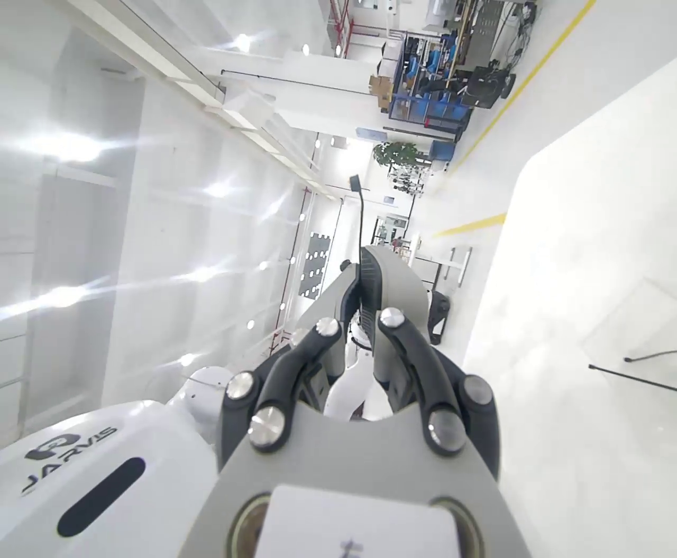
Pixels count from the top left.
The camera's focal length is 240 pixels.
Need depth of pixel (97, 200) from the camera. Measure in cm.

338.3cm.

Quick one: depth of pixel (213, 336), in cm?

Around 546.8cm.

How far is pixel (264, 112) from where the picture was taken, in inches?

184.4in, roughly.

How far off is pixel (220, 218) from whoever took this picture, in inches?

200.1in, roughly.

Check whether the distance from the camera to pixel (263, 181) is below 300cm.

nope

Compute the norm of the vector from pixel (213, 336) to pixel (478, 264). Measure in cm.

That's roughly 577.4cm.

